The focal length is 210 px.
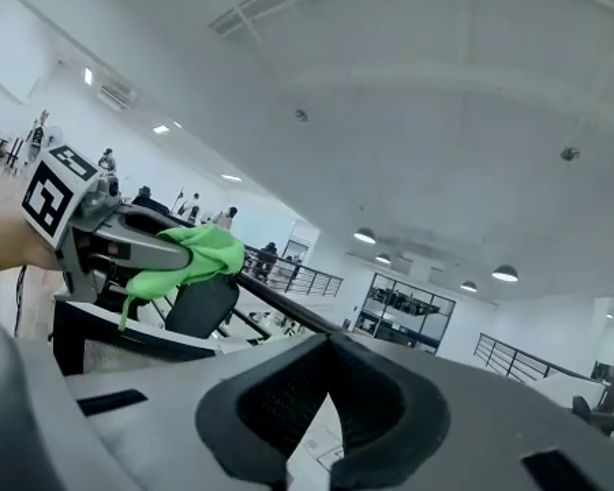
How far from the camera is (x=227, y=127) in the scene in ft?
9.02

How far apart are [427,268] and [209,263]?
6.55 meters

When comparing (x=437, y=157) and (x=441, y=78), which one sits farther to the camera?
(x=437, y=157)

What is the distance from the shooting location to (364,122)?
2697 millimetres

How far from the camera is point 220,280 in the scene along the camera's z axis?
105.7cm

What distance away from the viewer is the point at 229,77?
2226 mm

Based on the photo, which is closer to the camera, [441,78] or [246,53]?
[441,78]

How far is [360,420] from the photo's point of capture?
2.98 inches

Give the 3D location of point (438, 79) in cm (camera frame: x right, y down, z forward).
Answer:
(144.3, -187.2, 163.2)

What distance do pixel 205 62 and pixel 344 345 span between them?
10.911ft

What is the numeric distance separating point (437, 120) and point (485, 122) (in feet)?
2.02

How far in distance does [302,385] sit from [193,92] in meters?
3.32

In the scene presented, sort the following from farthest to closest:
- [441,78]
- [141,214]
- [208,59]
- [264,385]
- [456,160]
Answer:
[456,160] → [208,59] → [441,78] → [141,214] → [264,385]

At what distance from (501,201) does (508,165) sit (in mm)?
791

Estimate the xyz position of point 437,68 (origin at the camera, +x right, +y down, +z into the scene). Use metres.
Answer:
(1.377, -1.932, 1.529)

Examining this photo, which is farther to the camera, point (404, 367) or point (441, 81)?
point (441, 81)

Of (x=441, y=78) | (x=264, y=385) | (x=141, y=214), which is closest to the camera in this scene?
(x=264, y=385)

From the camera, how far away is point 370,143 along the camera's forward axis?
3029mm

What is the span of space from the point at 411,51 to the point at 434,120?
3.162ft

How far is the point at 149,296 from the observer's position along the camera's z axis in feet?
0.66

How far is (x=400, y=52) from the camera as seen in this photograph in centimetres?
157.8

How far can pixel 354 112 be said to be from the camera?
8.578ft

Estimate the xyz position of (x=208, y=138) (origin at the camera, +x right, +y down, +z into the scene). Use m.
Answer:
(-1.525, -1.590, 2.775)
